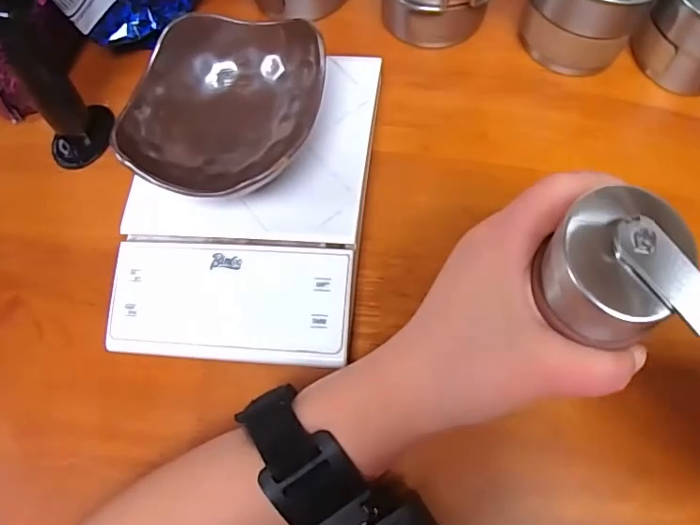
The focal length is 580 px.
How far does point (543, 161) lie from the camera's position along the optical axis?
0.333 meters

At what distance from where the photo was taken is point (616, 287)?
16.8 centimetres

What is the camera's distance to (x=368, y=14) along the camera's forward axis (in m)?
0.389

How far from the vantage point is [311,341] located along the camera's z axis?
27.9 centimetres

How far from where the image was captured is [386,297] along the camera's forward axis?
0.308 metres

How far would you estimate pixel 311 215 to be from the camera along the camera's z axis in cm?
29.6

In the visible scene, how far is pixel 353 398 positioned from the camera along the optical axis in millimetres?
217

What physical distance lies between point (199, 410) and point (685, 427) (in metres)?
0.263

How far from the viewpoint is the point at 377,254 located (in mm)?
318

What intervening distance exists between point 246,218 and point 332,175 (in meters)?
0.050

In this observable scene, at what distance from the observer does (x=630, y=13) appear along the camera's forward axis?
0.304m

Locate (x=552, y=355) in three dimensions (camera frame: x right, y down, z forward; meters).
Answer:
(0.069, 0.031, 0.186)

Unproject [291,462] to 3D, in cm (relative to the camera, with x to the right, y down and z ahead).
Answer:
(-2.4, 7.4, 21.2)

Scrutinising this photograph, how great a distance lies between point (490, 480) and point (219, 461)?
136mm

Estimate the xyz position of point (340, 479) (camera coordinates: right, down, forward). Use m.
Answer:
(-0.006, 0.083, 0.214)
